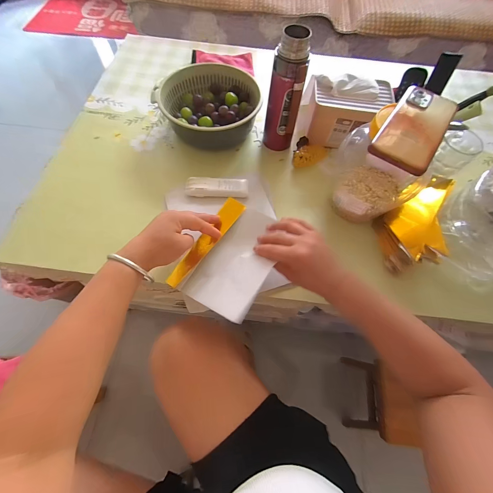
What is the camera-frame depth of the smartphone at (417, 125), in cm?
33.9
